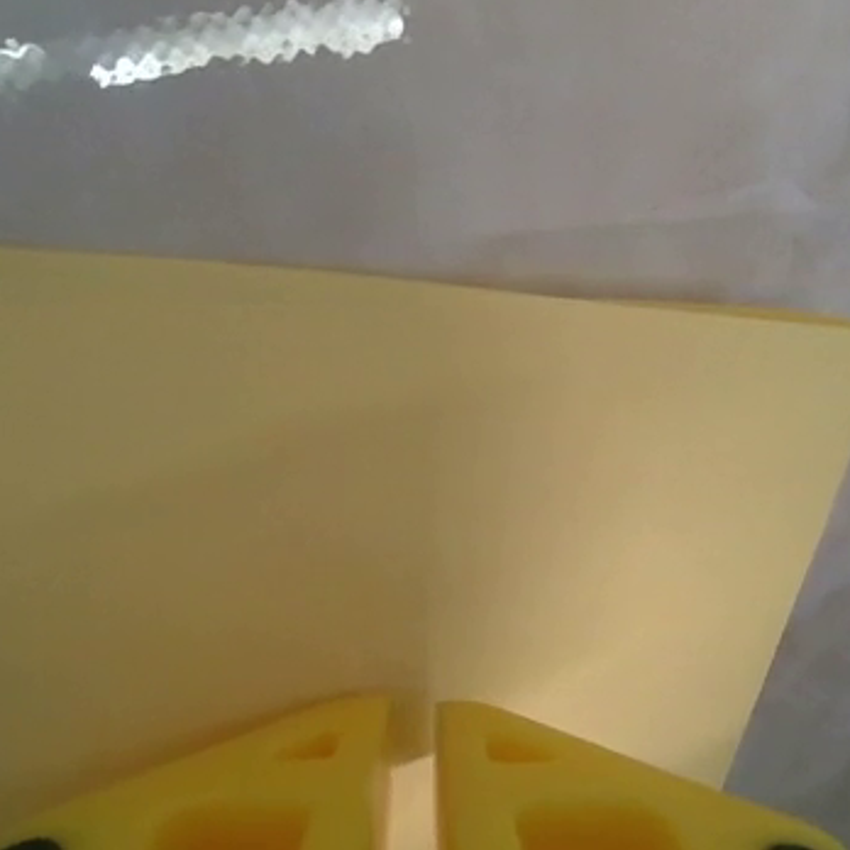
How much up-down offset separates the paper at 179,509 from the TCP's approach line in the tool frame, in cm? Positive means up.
+3.2
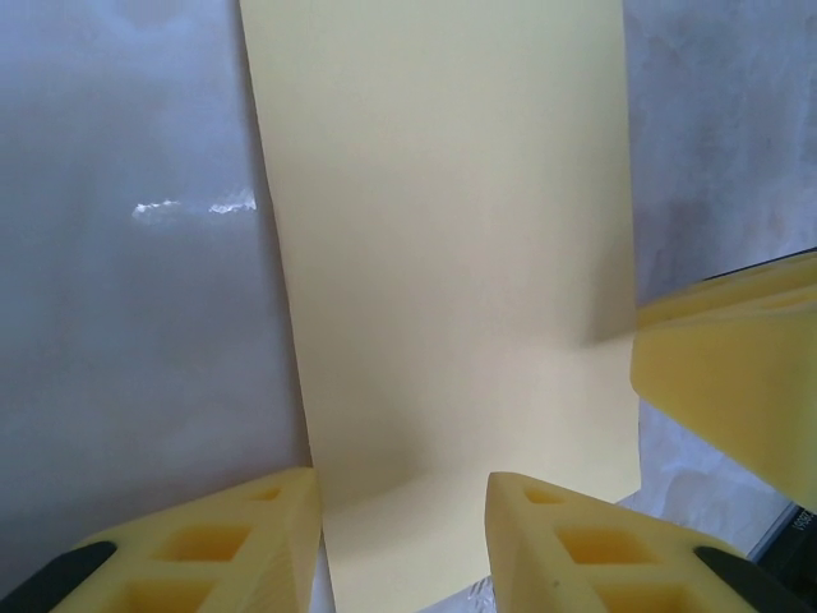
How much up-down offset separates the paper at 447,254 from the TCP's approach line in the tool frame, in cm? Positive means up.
+3.4
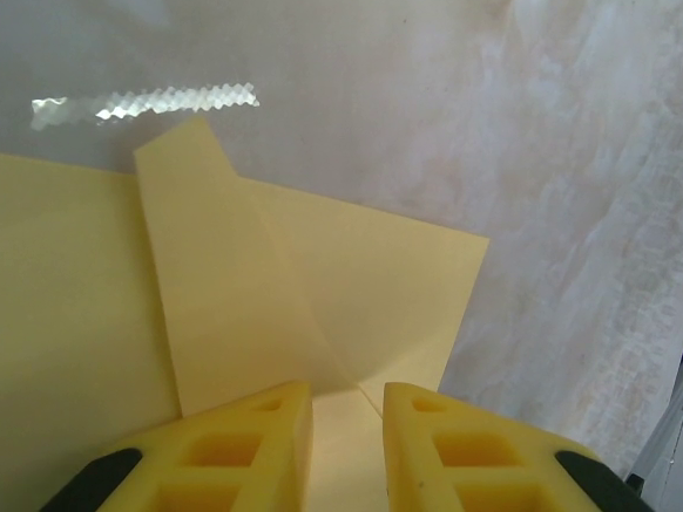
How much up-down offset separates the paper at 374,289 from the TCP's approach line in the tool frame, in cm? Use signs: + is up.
+1.7
